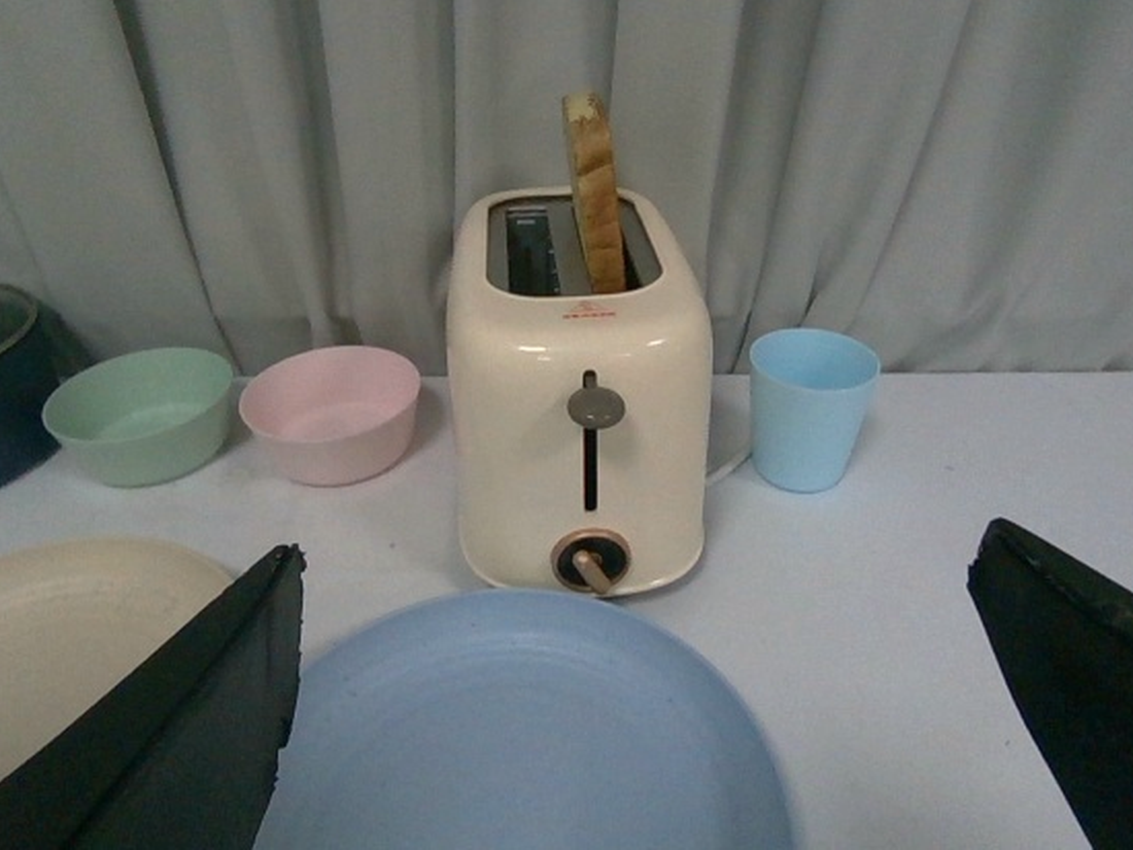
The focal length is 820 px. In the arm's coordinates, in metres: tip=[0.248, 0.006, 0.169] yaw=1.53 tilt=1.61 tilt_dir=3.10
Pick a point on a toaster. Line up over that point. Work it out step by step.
Toaster: at (581, 387)
Where the gripper would land: below the picture
Offset right in the picture ~ 0.007 m
Offset up in the picture ~ 0.229 m
Picture right, in the arm's axes = (cos(yaw), sin(yaw)) = (cos(1.53), sin(1.53)) = (0.041, 0.999)
Picture up, in the arm's axes = (-sin(yaw), cos(yaw)) = (-0.999, 0.041)
Move = offset right * picture right + offset up * picture up = 0.007 * (0.041, 0.999) + 0.229 * (-0.999, 0.041) = (-0.228, 0.016) m
Goal = tip + move = (0.248, 0.006) + (-0.228, 0.016) = (0.020, 0.022) m
Distance to move = sqrt((-0.228)**2 + 0.016**2) = 0.229 m
Lined up to begin with (within 0.02 m)? 0.229 >= 0.02, so no
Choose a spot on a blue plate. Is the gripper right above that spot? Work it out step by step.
Blue plate: at (493, 717)
Where the gripper would land: below the picture
Offset right in the picture ~ -0.036 m
Offset up in the picture ~ 0.175 m
Picture right, in the arm's axes = (cos(yaw), sin(yaw)) = (cos(1.53), sin(1.53)) = (0.041, 0.999)
Picture up, in the arm's axes = (-sin(yaw), cos(yaw)) = (-0.999, 0.041)
Move = offset right * picture right + offset up * picture up = -0.036 * (0.041, 0.999) + 0.175 * (-0.999, 0.041) = (-0.176, -0.029) m
Goal = tip + move = (0.248, 0.006) + (-0.176, -0.029) = (0.072, -0.023) m
Distance to move = sqrt((-0.176)**2 + (-0.029)**2) = 0.178 m
Lined up (within 0.02 m)? 0.178 >= 0.02, so no
